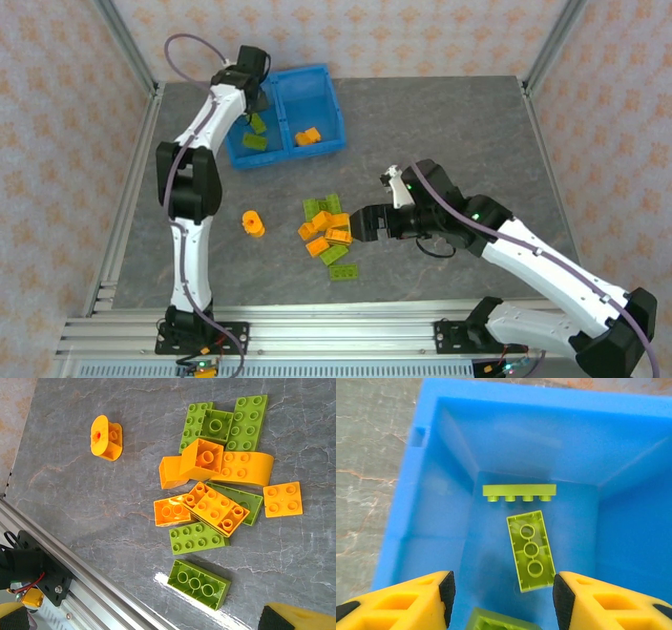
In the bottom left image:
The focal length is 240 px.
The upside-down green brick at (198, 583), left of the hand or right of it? right
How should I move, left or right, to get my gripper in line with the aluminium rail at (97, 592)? left
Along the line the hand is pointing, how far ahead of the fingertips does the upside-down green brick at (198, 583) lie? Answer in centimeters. 14.6 cm
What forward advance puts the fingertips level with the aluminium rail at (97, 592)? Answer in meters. 0.228 m
